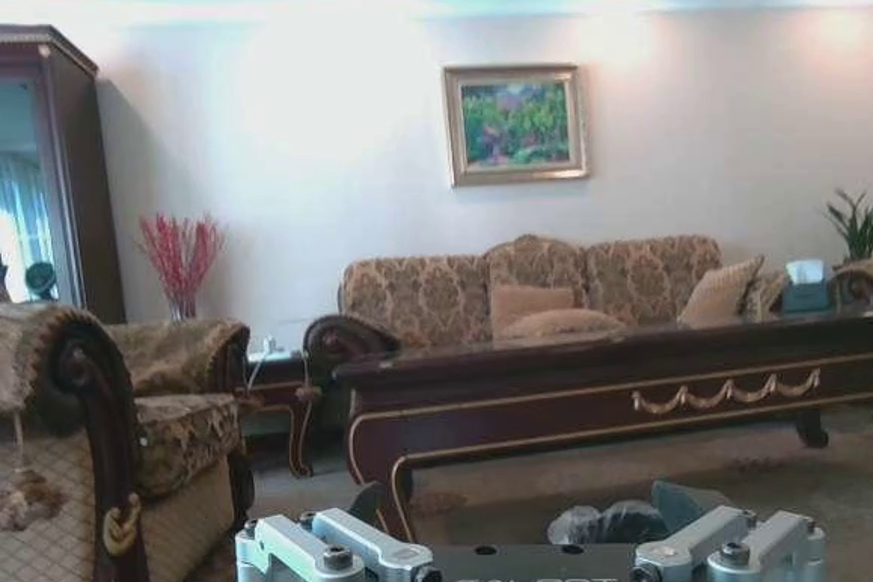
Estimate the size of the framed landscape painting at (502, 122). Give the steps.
Physical span ≈ 77.9 cm
Edge pixels: (448, 126), (582, 118)
Span in the image = √((582 − 448)² + (126 − 118)²) = 134 px
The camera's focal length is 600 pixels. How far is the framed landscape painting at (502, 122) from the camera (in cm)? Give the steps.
Depth = focal length × physical span / span in the image = 600 × 77.9 / 134 = 348.8 cm
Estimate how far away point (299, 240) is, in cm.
324.0
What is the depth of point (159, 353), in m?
1.735
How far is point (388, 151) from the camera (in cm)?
329.6
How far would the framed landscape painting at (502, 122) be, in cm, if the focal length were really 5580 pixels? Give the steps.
Depth = focal length × physical span / span in the image = 5580 × 77.9 / 134 = 3243.9 cm
